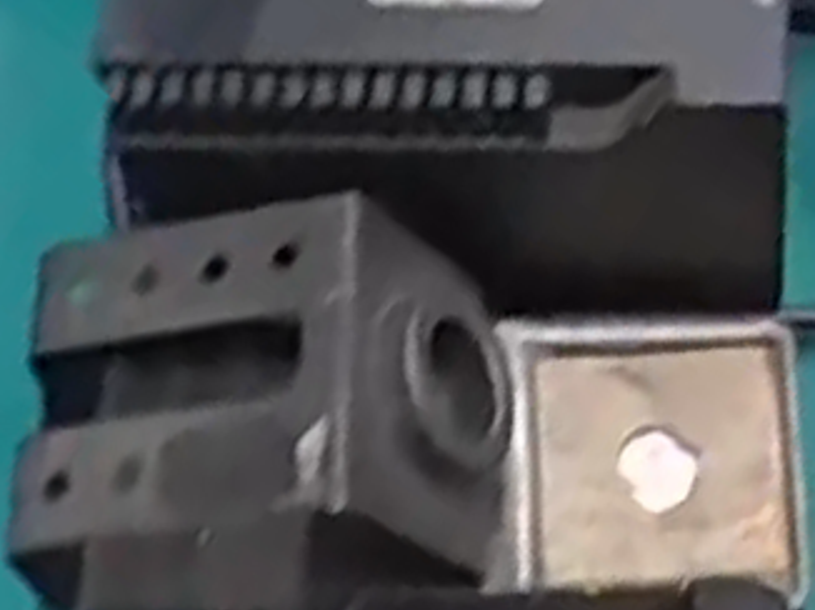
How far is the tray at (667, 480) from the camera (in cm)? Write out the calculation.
Edge pixels: (505, 474), (802, 474)
Actual size: about 6.7 cm
Size in the image = 802 - 505 = 297 px
Focal length: about 1700 px
Distance from the camera = focal length * actual size / size in the image = 1700 * 6.7 / 297 = 38.4 cm
